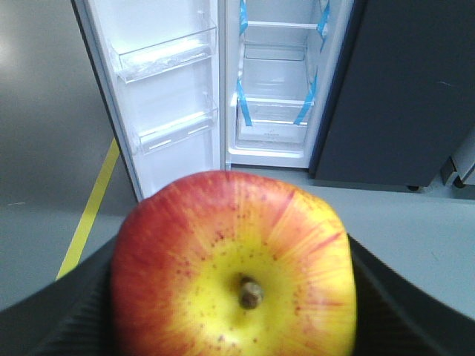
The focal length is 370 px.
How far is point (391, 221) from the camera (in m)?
1.46
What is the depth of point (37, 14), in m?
2.46
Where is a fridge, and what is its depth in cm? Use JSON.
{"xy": [273, 74], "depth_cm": 160.1}
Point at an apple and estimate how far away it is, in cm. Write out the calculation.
Location: (234, 267)
Edges: (112, 263), (351, 263)
Span in pixels = 351 - 112 = 239 px
Physical span ≈ 6.0 cm
Distance from the camera = focal length * physical span / span in pixels = 370 * 6.0 / 239 = 9.3 cm
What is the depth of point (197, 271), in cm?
8.8
